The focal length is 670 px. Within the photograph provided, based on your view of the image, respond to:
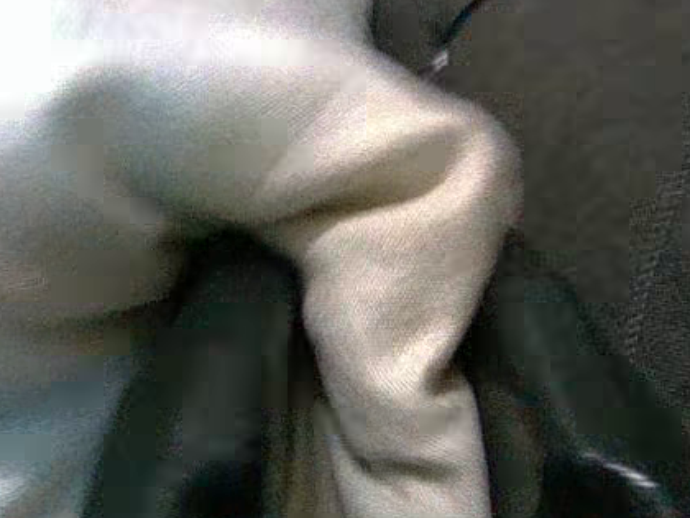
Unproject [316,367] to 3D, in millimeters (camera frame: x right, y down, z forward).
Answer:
(-3, 11, 72)

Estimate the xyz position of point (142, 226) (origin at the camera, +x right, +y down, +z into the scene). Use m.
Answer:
(-0.021, -0.003, 0.068)

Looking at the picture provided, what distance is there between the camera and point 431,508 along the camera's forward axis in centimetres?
6.8

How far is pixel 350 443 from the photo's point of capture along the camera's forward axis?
0.230 feet

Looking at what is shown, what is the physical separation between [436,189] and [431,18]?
322 mm

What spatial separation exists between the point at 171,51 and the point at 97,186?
0.015 meters

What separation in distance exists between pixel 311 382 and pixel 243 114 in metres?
0.029

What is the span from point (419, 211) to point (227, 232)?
0.021m

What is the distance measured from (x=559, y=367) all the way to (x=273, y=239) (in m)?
0.031

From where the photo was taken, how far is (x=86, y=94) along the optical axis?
0.061 meters

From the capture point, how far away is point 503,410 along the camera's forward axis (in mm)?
66

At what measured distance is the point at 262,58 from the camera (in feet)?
0.222

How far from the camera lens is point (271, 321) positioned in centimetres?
6.7

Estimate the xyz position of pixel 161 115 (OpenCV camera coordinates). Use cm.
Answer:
(-1.8, -1.4, 6.4)

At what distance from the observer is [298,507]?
2.87 inches

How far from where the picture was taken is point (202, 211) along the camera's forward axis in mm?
70

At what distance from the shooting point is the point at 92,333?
73 millimetres
